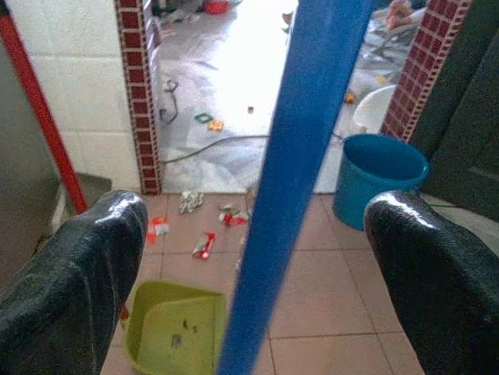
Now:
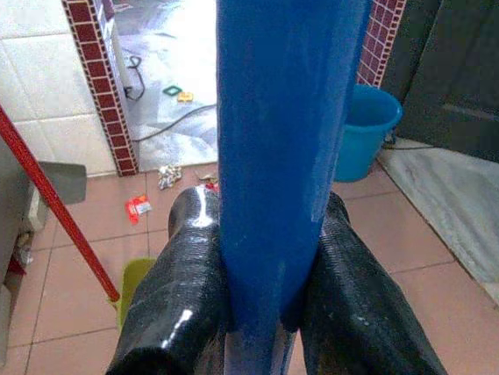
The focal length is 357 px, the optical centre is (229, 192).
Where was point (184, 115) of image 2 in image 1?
[212, 143]
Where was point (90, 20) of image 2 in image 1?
[140, 48]
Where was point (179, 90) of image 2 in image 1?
[210, 118]
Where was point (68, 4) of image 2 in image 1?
[123, 32]
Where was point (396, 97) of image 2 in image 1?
[424, 154]
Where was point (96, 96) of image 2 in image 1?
[133, 116]
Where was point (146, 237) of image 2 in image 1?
[161, 258]
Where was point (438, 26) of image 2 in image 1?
[471, 92]
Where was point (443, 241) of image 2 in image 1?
hidden
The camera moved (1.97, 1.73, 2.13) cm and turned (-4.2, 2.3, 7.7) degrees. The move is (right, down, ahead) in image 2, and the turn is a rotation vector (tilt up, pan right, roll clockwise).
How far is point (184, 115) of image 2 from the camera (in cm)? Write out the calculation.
Match in image 1: (212, 143)
Lens distortion: small
Corrected for the turn = (212, 143) rotated by (4.2, -2.3, -7.7) degrees = (189, 120)
Parallax in x = 189 - 184 = 5 px, too small to triangulate
Depth by eye ≈ 149.9 cm
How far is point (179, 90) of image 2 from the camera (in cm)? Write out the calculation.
Match in image 1: (210, 118)
Lens distortion: small
Corrected for the turn = (210, 118) rotated by (4.2, -2.3, -7.7) degrees = (183, 94)
Parallax in x = 183 - 179 = 4 px, too small to triangulate
Depth by eye ≈ 163.9 cm
